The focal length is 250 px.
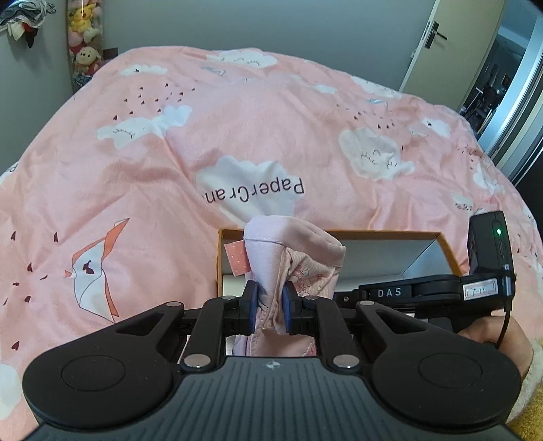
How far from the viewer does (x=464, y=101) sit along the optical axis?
5.588 feet

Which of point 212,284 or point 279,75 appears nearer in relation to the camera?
point 212,284

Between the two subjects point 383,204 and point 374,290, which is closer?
point 374,290

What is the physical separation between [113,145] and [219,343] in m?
0.420

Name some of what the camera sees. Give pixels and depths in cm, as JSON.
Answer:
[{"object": "pink duvet", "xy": [136, 176], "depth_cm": 32.7}, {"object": "pink tag", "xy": [236, 257], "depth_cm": 16.1}, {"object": "bunched pink garment", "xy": [295, 247], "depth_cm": 15.5}, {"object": "open box", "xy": [390, 233], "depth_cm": 28.5}, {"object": "door", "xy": [451, 44], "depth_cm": 124.0}]

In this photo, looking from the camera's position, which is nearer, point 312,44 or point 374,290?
point 374,290

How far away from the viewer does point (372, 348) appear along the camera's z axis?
0.073 m

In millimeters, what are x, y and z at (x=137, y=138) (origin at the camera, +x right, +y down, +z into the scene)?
(-233, -153, 375)

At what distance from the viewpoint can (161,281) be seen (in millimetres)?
252

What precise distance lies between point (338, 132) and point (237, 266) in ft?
1.436

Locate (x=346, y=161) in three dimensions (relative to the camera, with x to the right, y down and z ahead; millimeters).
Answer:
(150, -131, 483)

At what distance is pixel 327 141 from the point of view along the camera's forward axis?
1.447 ft

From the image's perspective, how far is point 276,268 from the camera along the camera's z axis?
0.144 metres

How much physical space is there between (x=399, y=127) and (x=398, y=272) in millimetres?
466

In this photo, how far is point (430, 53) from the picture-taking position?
4.423 ft

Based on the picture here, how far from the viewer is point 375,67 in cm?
158.9

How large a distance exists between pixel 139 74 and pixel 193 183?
1.774 feet

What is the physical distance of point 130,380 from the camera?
47 mm
